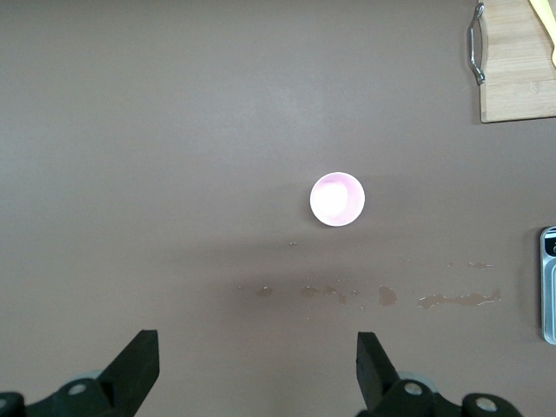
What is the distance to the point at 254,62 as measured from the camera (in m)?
0.53

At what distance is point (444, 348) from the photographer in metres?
0.58

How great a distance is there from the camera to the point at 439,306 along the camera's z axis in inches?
22.59

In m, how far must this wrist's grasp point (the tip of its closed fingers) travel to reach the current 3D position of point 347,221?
0.39

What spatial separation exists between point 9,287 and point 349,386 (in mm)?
618

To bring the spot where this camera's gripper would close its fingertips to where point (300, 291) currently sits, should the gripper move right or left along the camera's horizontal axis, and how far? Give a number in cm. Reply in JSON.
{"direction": "right", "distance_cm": 4.3}

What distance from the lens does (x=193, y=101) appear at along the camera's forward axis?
53.7cm

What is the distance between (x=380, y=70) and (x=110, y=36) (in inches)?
16.92

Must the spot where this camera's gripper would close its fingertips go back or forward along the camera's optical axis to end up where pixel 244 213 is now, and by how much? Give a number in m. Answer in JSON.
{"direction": "forward", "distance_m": 0.394}

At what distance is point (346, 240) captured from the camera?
56.3cm

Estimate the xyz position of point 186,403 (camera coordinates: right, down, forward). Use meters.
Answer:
(-0.170, 0.344, 0.601)

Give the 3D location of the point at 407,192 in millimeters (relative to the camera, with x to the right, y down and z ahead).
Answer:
(209, -33, 552)

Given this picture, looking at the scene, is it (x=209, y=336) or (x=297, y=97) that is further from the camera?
(x=209, y=336)

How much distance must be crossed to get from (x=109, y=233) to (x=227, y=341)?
0.897ft

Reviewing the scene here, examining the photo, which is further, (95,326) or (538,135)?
(95,326)

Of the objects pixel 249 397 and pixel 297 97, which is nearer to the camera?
pixel 297 97

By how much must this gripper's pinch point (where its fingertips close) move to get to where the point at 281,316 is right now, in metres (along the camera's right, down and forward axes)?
(0.012, 0.117, 0.415)

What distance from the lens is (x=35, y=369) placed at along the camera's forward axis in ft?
1.96

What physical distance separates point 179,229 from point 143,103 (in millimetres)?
211

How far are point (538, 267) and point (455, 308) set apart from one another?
15.3 centimetres

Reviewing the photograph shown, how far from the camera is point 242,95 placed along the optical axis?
0.54 m

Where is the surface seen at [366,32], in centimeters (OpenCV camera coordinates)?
(13.3, -28.1, 52.2)

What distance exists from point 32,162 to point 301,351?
0.56 metres

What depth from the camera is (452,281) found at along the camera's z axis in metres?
0.57

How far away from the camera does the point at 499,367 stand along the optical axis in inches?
23.04
